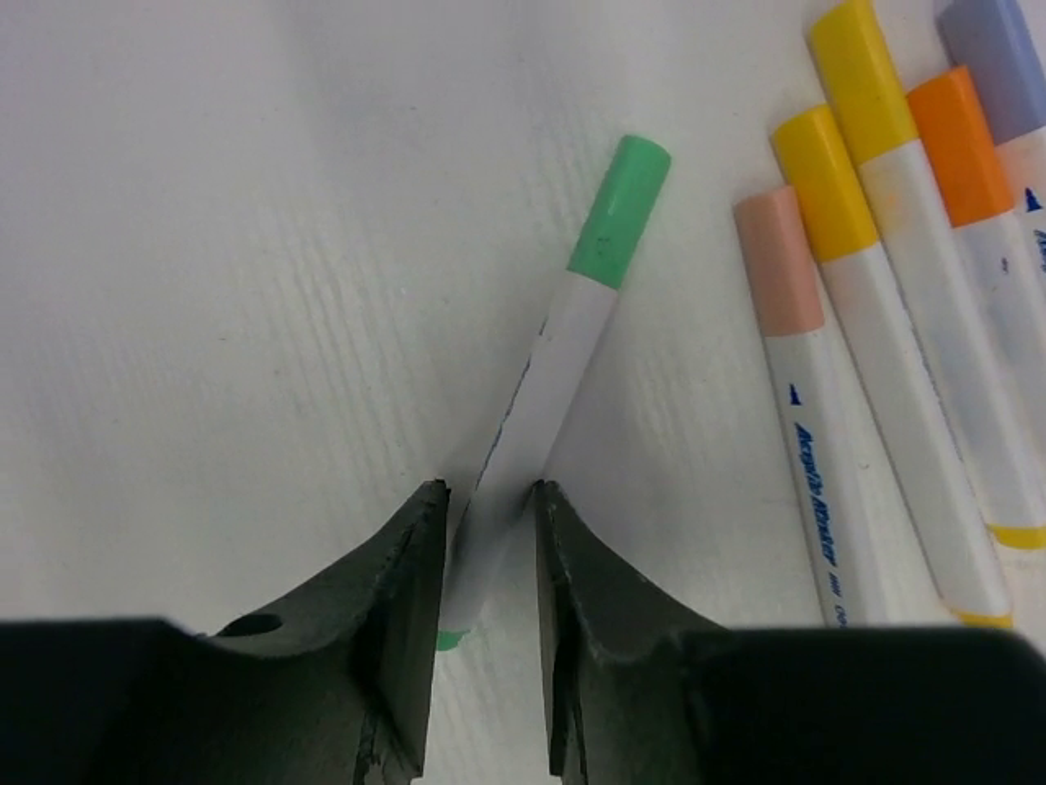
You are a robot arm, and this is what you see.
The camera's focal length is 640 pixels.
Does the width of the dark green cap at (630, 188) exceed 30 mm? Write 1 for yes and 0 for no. 0
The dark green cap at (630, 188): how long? 31 mm
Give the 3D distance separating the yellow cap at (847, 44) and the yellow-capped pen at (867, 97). 11 mm
